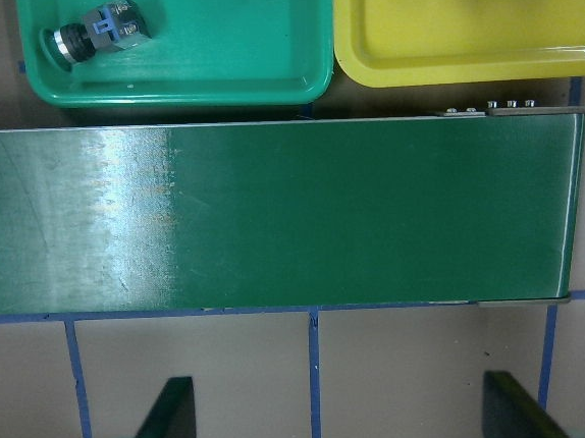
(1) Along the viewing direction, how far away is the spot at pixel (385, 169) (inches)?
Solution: Approximately 14in
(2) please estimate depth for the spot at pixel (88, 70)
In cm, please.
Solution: Approximately 41cm
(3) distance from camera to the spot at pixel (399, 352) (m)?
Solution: Approximately 0.48m
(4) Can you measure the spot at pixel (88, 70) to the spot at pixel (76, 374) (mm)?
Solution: Approximately 301mm
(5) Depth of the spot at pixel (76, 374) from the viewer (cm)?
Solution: Approximately 49cm
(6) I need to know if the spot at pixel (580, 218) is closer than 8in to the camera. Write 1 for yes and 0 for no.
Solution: 0
